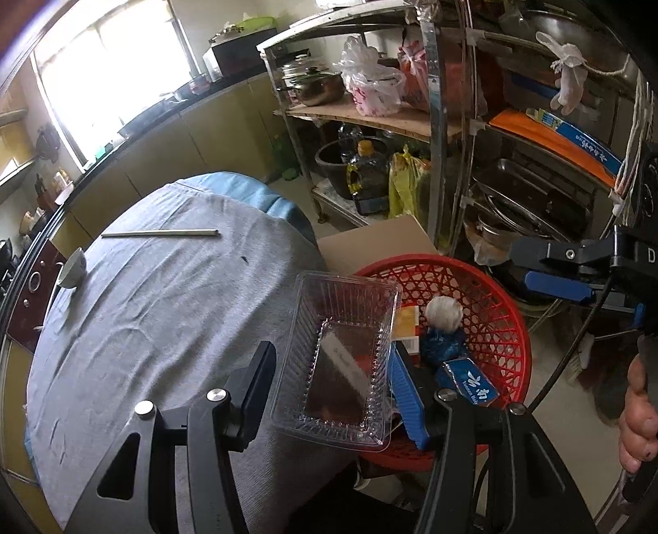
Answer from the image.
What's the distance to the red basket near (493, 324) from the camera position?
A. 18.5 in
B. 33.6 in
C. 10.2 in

C

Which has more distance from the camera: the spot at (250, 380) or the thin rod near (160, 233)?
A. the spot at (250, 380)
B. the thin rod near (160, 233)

B

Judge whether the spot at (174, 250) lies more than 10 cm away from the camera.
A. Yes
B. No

A

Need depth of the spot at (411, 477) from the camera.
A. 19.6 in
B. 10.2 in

A

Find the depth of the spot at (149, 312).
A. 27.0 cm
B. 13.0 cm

A

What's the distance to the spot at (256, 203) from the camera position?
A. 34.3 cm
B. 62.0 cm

A

